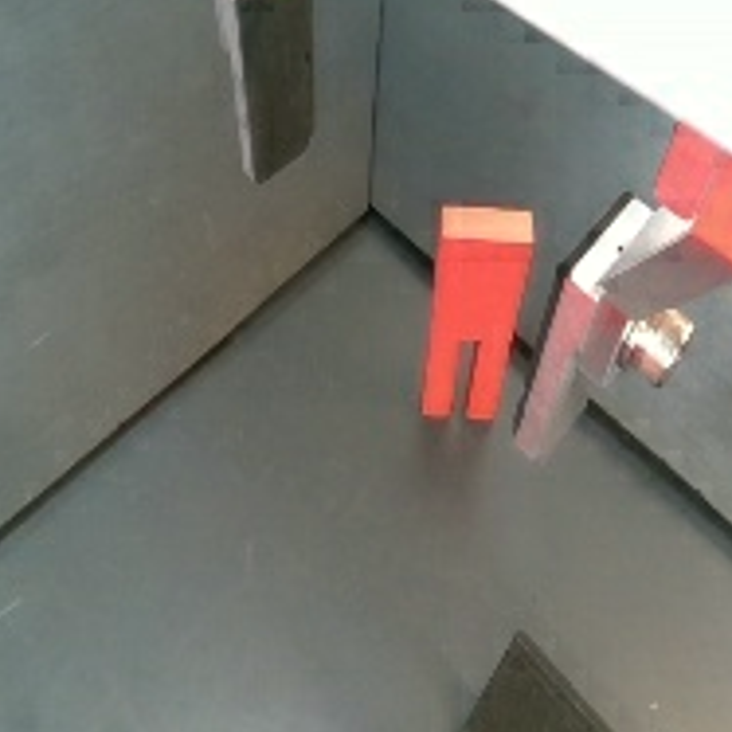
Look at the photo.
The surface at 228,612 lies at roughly 28.9 cm from the camera.
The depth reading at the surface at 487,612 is 29.1 cm.
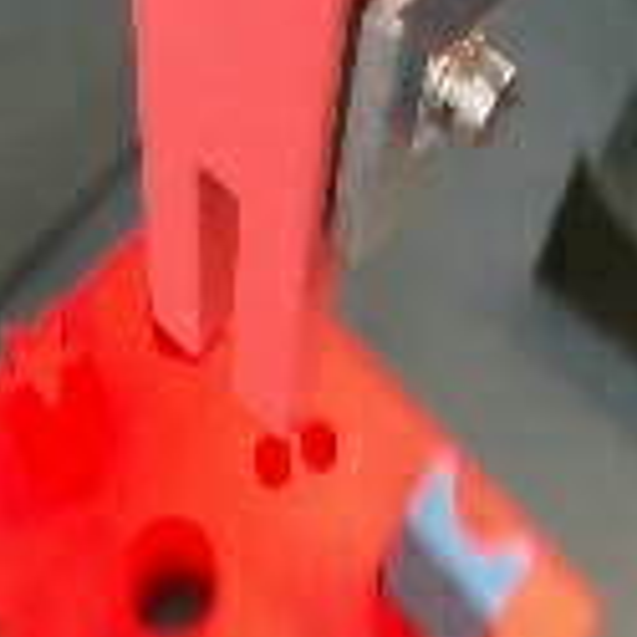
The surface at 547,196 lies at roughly 47.7 cm from the camera.
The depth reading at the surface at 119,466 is 32.7 cm.
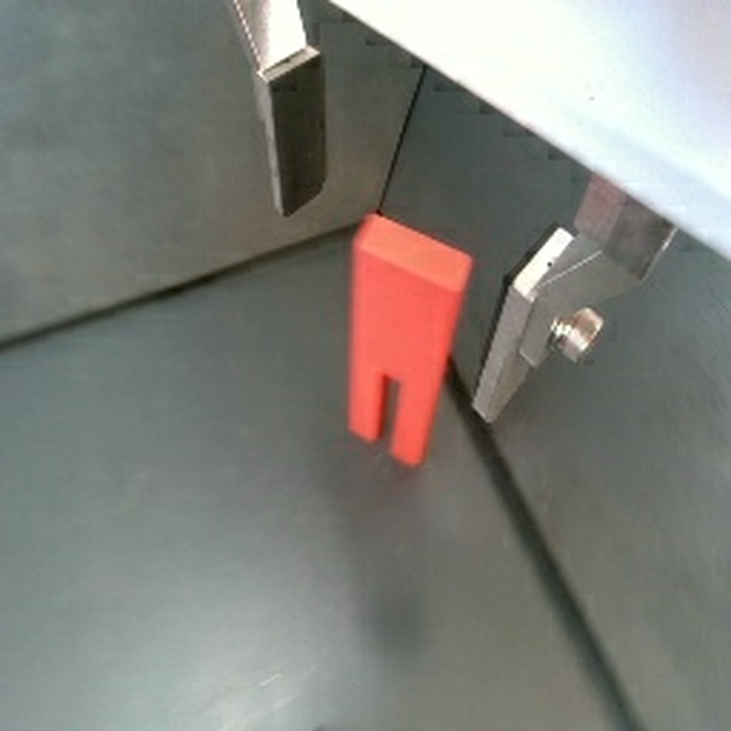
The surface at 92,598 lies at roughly 20.1 cm from the camera.
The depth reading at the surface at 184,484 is 22.7 cm.
